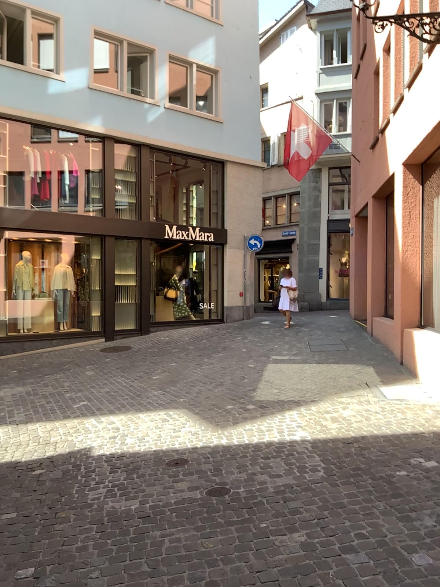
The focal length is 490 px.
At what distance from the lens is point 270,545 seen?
8.93 feet

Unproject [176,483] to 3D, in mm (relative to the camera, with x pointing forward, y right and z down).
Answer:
(3717, -338, 1459)

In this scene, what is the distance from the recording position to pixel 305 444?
14.4 ft

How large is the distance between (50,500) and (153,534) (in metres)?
1.06

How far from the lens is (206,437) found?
483 cm

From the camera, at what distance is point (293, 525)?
2943mm

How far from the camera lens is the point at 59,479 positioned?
4.00 meters

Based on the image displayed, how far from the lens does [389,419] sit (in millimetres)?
4922

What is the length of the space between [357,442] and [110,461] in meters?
2.20

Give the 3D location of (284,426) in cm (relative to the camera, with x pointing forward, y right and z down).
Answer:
(495, 64, 136)

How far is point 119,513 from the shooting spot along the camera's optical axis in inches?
129

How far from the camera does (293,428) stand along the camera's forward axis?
4863 mm

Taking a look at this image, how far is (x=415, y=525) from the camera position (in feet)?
9.37

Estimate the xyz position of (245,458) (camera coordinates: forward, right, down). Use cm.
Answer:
(415, 21, 142)
